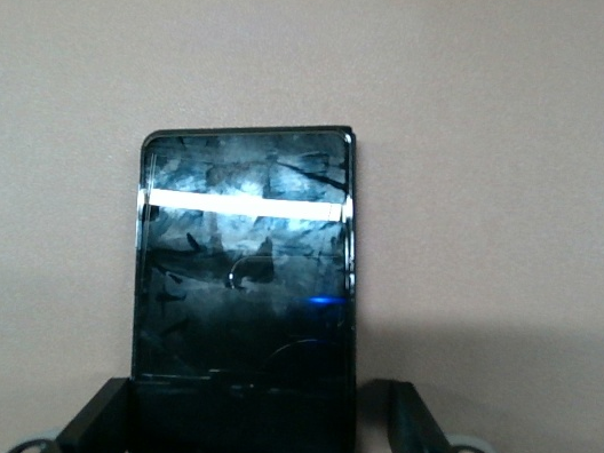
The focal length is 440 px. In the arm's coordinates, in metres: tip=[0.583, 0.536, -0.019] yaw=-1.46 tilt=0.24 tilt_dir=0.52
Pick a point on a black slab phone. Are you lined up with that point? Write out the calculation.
Black slab phone: at (243, 332)
Going straight down, the gripper lands at: (264, 392)
Gap right in the picture ≈ -0.002 m
Gap up in the picture ≈ 0.025 m
Picture right, in the arm's axes = (cos(yaw), sin(yaw)) = (cos(-1.46), sin(-1.46)) = (0.111, -0.994)
Picture up, in the arm's axes = (-sin(yaw), cos(yaw)) = (0.994, 0.111)
Move = gap right × picture right + gap up × picture up = -0.002 × (0.111, -0.994) + 0.025 × (0.994, 0.111) = (0.025, 0.005) m
New position = tip + move = (0.583, 0.536) + (0.025, 0.005) = (0.608, 0.541) m
Length of the move = √(0.025² + 0.005²) = 0.025 m
Lined up (within 0.02 m)? 0.025 ≥ 0.02, so no
